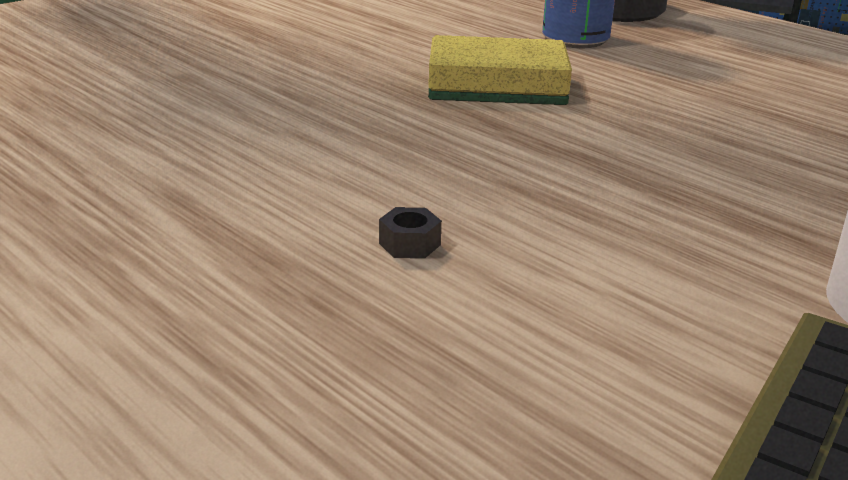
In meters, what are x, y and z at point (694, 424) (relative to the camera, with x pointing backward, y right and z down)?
(-0.343, 0.098, 0.067)

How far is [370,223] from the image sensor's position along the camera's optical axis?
18.52 inches

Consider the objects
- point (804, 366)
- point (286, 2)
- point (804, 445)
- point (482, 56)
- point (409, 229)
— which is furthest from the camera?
point (286, 2)

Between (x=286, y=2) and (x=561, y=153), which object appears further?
(x=286, y=2)

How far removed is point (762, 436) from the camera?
31.7 centimetres

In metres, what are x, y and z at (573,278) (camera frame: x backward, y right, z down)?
(-0.430, 0.068, 0.017)

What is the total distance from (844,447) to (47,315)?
307 millimetres

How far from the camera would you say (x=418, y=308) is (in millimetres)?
405

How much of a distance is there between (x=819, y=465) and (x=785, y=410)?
2.4cm

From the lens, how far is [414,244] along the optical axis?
17.22 inches

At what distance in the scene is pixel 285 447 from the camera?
1.071 ft

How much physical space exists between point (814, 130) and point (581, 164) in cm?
16.6

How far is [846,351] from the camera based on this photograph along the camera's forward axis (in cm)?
35.7

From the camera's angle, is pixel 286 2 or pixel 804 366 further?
pixel 286 2

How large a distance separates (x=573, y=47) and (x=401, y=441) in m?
0.469

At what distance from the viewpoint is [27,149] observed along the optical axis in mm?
537

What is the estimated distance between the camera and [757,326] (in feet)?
1.310
